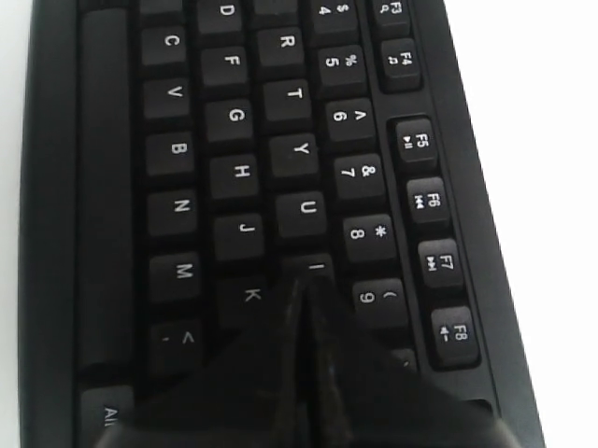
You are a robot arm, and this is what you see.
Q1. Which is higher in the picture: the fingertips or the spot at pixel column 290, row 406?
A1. the fingertips

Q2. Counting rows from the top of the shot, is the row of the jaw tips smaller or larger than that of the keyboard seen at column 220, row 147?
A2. larger

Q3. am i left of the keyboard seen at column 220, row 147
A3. no

